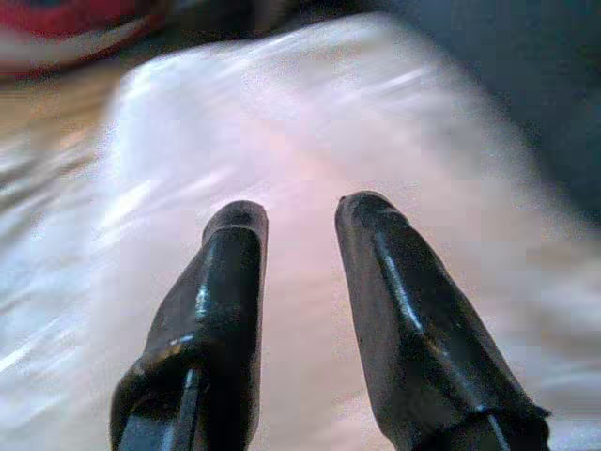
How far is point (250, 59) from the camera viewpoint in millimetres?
420

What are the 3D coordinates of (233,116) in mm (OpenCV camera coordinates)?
(-58, -94, 347)

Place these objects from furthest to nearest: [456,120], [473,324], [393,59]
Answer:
1. [393,59]
2. [456,120]
3. [473,324]

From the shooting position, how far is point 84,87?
0.742 metres

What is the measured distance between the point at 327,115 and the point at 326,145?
0.137 feet

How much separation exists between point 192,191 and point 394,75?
232 millimetres

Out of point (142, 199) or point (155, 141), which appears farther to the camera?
point (155, 141)

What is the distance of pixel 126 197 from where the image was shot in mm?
289

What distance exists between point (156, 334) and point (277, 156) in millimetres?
247

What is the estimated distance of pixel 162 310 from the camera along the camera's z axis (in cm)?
6.3

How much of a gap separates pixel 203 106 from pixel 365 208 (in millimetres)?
320

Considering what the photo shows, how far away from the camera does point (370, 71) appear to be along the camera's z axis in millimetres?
377

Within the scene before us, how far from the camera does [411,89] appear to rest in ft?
1.178

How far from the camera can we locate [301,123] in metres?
0.327

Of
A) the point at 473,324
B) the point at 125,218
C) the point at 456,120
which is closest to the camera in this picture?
the point at 473,324

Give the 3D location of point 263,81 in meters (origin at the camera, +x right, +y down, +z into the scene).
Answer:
(-0.033, -0.140, 0.384)

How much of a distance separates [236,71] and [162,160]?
0.492 ft

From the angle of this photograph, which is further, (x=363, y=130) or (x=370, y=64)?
(x=370, y=64)

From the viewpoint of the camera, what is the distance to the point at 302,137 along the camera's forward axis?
0.314 meters

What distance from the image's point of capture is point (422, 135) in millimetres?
315

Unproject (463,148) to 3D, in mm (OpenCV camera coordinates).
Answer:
(134, -56, 302)

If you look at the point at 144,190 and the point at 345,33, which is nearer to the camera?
the point at 144,190

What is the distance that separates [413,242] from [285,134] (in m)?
0.262
